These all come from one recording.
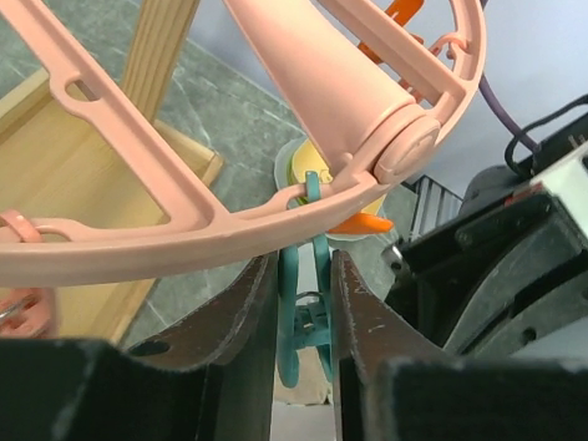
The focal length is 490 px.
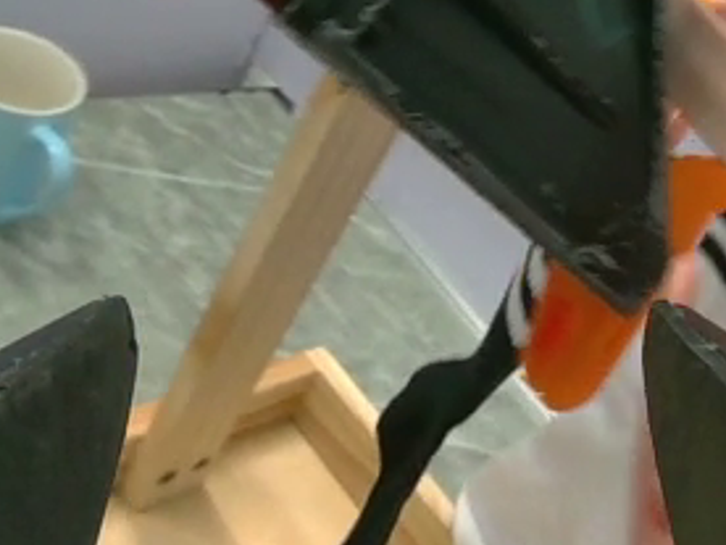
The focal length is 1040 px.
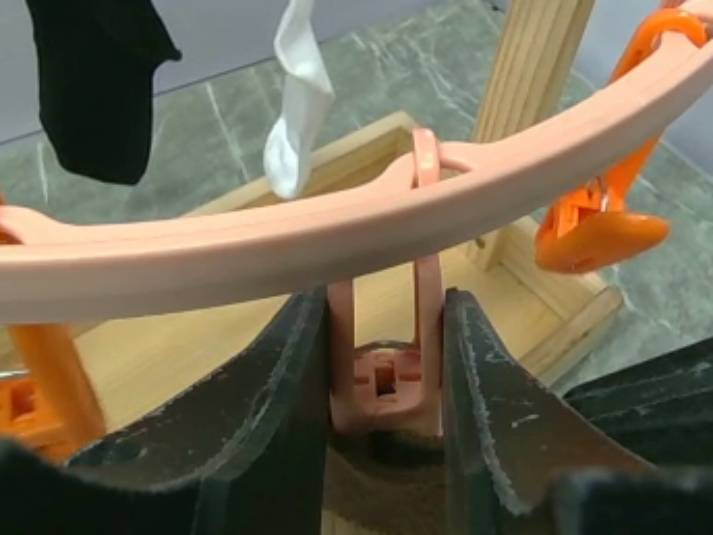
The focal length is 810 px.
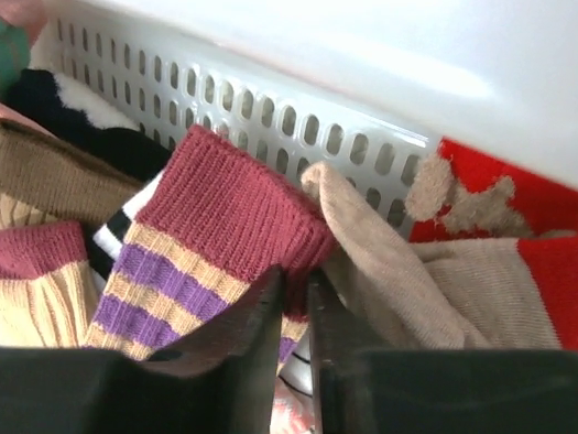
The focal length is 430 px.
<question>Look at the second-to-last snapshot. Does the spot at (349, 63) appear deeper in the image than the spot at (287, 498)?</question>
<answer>Yes</answer>
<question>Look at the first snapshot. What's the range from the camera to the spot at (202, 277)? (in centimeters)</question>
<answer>Seen from the camera, the spot at (202, 277) lies at a depth of 59 cm.</answer>
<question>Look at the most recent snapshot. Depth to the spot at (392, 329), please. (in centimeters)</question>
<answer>In camera coordinates, the spot at (392, 329) has a depth of 12 cm.</answer>
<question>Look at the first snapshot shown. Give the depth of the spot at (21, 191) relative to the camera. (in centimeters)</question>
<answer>The depth at the spot at (21, 191) is 54 cm.</answer>
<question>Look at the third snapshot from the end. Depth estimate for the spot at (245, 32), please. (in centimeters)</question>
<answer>The range from the camera to the spot at (245, 32) is 92 cm.</answer>
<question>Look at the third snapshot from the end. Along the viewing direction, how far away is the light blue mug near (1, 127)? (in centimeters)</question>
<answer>Along the camera's viewing axis, the light blue mug near (1, 127) is 59 cm out.</answer>
